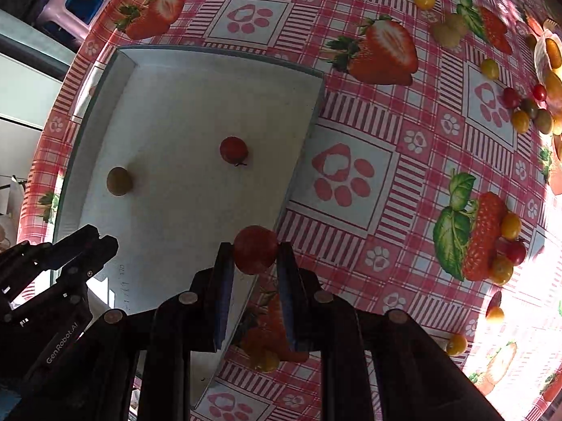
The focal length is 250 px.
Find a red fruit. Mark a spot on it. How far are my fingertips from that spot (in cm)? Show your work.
Where the fingertips would meet: at (256, 256), depth: about 12.9 cm
Red fruit: at (256, 243), depth: about 11.3 cm
Ahead = object depth - fingertip depth = 11.3 - 12.9 = -1.6 cm
Right of the fingertips: about 0.0 cm
Down from the fingertips: about -1.1 cm
Distance = sqrt(ahead^2 + right^2 + down^2) = sqrt((-1.6)^2 + 0.0^2 + (-1.1)^2) = 1.9 cm
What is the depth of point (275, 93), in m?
0.185
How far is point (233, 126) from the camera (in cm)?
19.1
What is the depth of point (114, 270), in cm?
20.8
